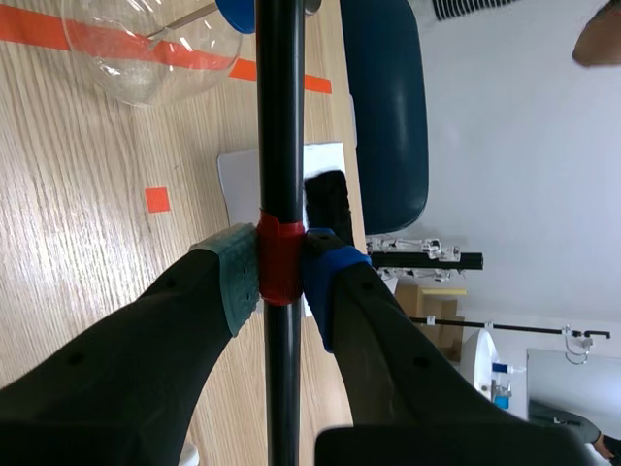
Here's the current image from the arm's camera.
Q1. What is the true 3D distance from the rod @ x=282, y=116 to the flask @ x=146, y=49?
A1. approximately 25.8 centimeters

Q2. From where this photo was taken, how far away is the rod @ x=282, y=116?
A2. approximately 9.6 centimeters

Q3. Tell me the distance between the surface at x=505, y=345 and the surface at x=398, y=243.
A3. approximately 108.6 centimeters

